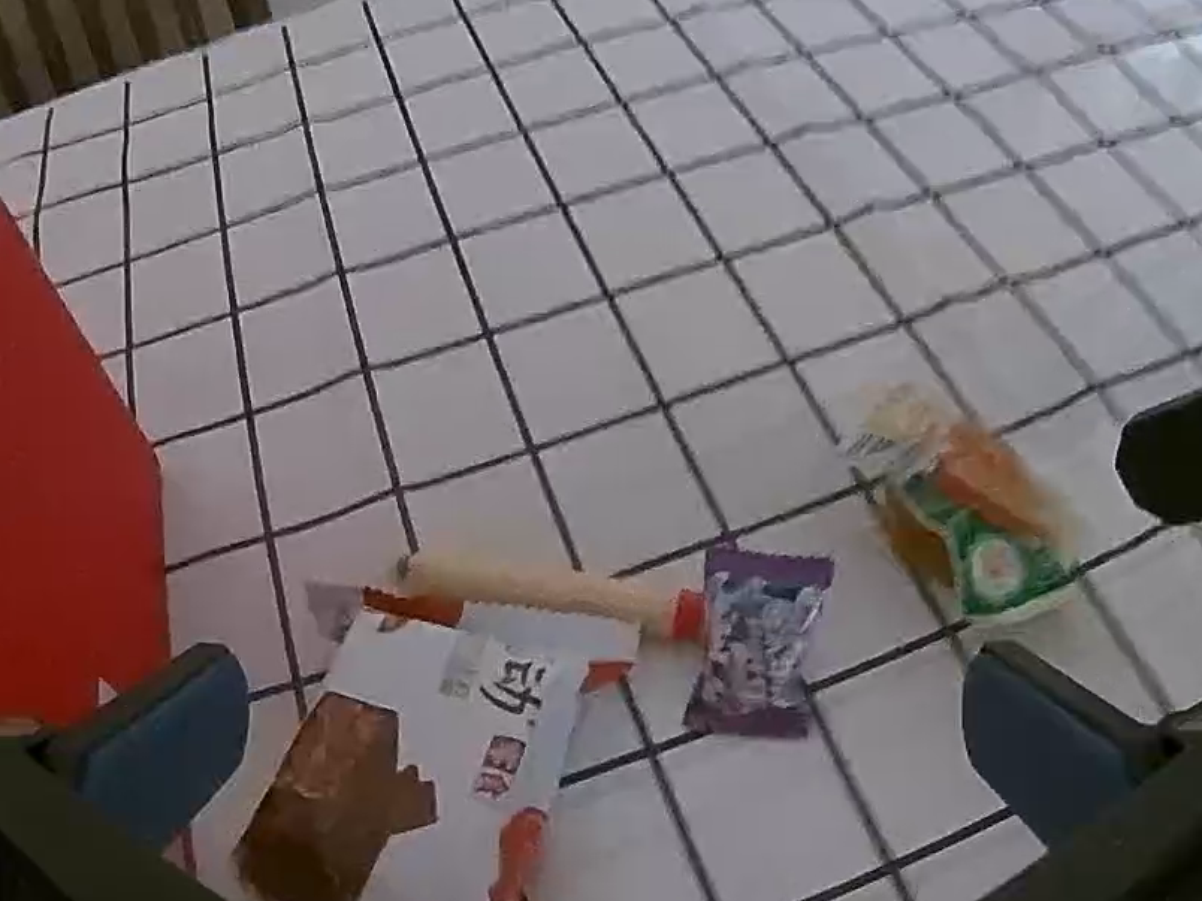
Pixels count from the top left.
Question: To find the red box at (53, 468) in a copy of this photo rotated 180 degrees, should you look on the right or left?
Answer: Right

Question: Would swinging the camera right bring the red box at (53, 468) closer to the middle of the image?
Answer: No

Question: Wiping the photo from its right edge toward its left edge, which gets reached sooner, the green-and-orange packet at (965, 528) or the purple candy at (755, 640)?
Answer: The green-and-orange packet

Question: Is there more horizontal room between the green-and-orange packet at (965, 528) and the right edge of the photo than between it and the left edge?
Answer: No

